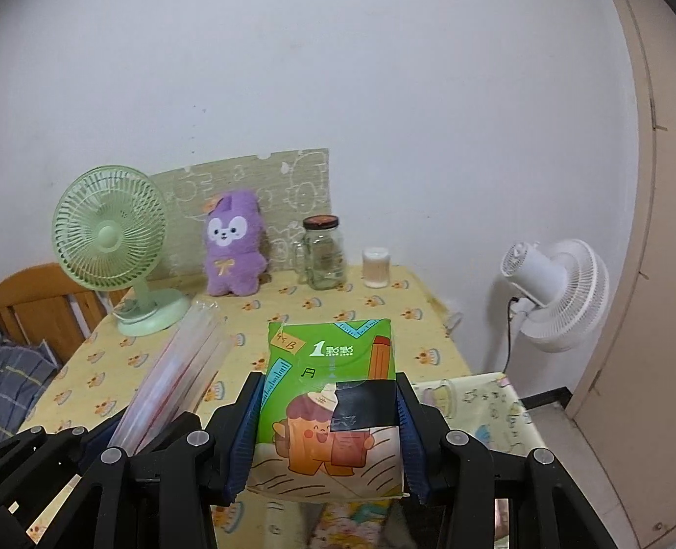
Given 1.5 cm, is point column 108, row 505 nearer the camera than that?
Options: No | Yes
No
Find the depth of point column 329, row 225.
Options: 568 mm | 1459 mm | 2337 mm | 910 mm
568 mm
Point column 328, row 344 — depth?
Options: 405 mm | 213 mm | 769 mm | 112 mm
112 mm
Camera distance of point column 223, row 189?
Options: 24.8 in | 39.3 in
24.8 in
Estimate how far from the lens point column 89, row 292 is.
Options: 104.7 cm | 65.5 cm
65.5 cm
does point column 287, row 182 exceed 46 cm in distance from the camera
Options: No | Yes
Yes
